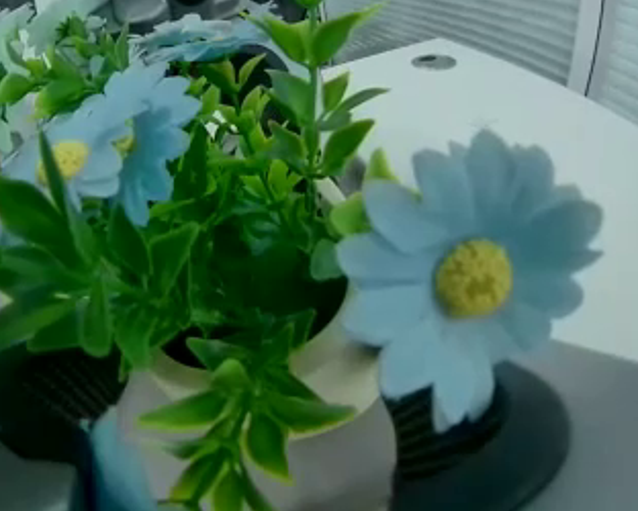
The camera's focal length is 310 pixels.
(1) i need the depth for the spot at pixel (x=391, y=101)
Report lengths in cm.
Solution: 35.4
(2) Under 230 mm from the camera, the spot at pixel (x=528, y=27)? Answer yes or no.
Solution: No.
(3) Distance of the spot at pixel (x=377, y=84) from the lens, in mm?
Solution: 385
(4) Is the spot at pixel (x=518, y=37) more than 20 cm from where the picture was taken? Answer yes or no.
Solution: Yes.
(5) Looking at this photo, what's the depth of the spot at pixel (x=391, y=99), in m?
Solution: 0.356
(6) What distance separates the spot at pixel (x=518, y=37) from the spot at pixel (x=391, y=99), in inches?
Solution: 12.8
